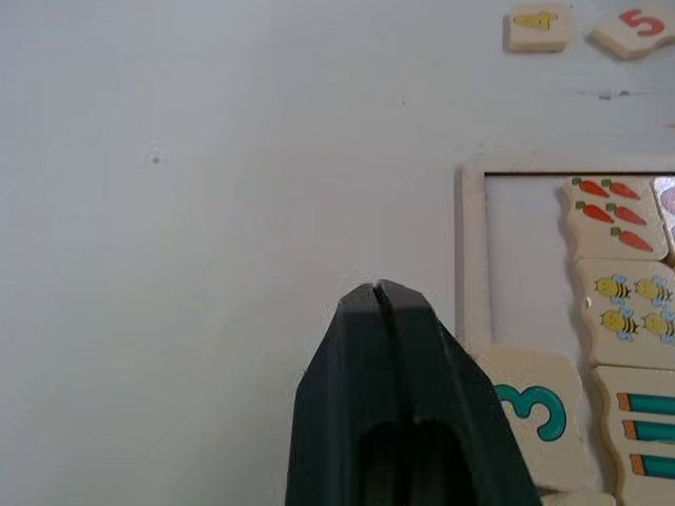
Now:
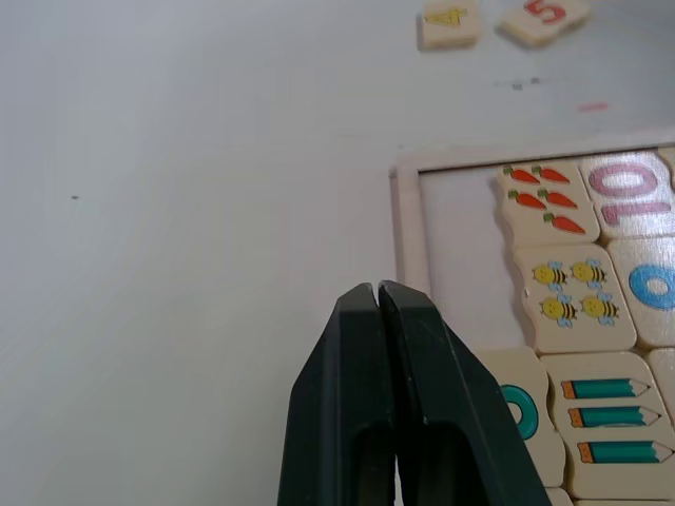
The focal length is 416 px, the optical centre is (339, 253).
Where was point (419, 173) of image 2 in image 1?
[485, 175]
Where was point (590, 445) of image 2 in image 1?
[642, 457]
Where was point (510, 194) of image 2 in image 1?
[578, 205]
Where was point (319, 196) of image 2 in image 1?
[384, 189]
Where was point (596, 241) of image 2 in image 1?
[663, 260]
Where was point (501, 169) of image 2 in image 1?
[570, 179]
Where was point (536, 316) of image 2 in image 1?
[595, 327]
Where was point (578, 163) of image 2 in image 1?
[650, 181]
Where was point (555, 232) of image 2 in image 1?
[621, 247]
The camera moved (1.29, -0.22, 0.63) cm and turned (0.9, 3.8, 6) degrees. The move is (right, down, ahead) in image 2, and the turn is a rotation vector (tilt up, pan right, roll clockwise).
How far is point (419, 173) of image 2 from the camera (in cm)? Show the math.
In image 1: (485, 175)
Lens distortion: small
Without the rotation = (485, 175) rotated by (-0.9, -3.8, -6) degrees = (446, 170)
Disparity in x = 446 - 419 = 27 px
Pixels from centre = 446 - 339 = 107 px
Depth = (focal length · move right - pixels from centre · move ahead) / disparity = (416 · 1.29 - 107 · 0.63) / 27 = (536.64 - 67.41) / 27 = 469.23 / 27 = 17.4 cm
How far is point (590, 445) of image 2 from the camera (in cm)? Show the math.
In image 1: (642, 457)
Lens distortion: small
Without the rotation = (642, 457) rotated by (-0.9, -3.8, -6) degrees = (622, 425)
Disparity in x = 622 - 590 = 32 px
Pixels from centre = 622 - 339 = 283 px
Depth = (focal length · move right - pixels from centre · move ahead) / disparity = (416 · 1.29 - 283 · 0.63) / 32 = (536.64 - 178.29) / 32 = 358.35 / 32 = 11.2 cm
